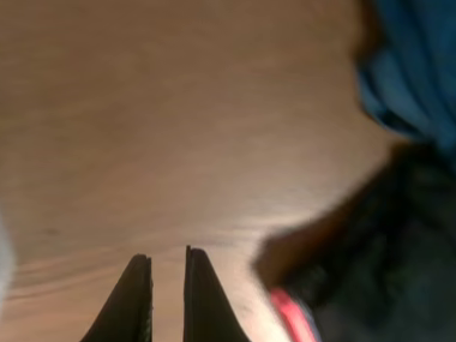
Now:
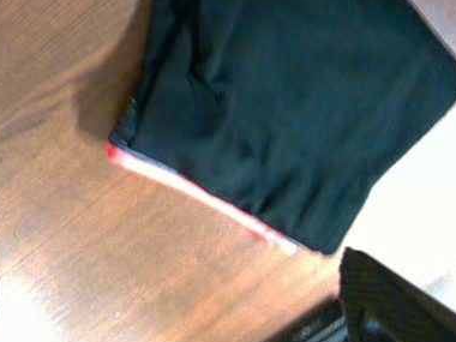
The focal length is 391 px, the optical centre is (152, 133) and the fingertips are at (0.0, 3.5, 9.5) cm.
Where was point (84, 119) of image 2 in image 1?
[262, 260]
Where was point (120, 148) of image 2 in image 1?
[295, 302]
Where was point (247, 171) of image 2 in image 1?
out of view
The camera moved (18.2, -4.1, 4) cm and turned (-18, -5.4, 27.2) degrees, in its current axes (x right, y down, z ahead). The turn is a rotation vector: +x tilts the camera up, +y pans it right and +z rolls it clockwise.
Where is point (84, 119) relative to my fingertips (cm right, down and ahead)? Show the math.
Match in image 1: (262, 260)
Lens distortion: small
Without the rotation = (262, 260) rotated by (18, 5.4, -27.2) degrees = (316, 67)
Disparity in x = 316 − 84 = 232 px
Pixels from centre = 316 − 152 = 164 px
Depth = (focal length × move right − pixels from centre × move ahead) / disparity = (391 × 18.2 − 164 × 4) / 232 = (7116.2 − 656) / 232 = 6460.2 / 232 = 27.8 cm
Right of the camera = (x − centre x) × depth / focal length = (84 − 152) × 27.8 / 391 = -4.8 cm
Down from the camera = (y − centre y) × depth / focal length = (119 − 133) × 27.8 / 391 = -1.0 cm
From the fingertips = (right, down, depth) − fingertips = (-4.8, -1.0, 27.8) − (0.0, 3.5, 9.5) = (-4.8, -4.5, 18.3) cm
If I closed now, would that point be between the fingertips? no
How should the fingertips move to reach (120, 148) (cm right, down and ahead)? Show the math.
Match in image 1: (295, 302)
Lens distortion: small
Without the rotation = (295, 302) rotated by (18, 5.4, -27.2) degrees = (362, 89)
Disparity in x = 362 − 120 = 242 px
Pixels from centre = 362 − 152 = 210 px
Depth = (focal length × move right − pixels from centre × move ahead) / disparity = (391 × 18.2 − 210 × 4) / 242 = (7116.2 − 840) / 242 = 6276.2 / 242 = 25.9 cm
Right of the camera = (x − centre x) × depth / focal length = (120 − 152) × 25.9 / 391 = -2.1 cm
Down from the camera = (y − centre y) × depth / focal length = (148 − 133) × 25.9 / 391 = 1.0 cm
From the fingertips = (right, down, depth) − fingertips = (-2.1, 1.0, 25.9) − (0.0, 3.5, 9.5) = (-2.1, -2.5, 16.4) cm
If I closed now, would that point be between the fingertips? no
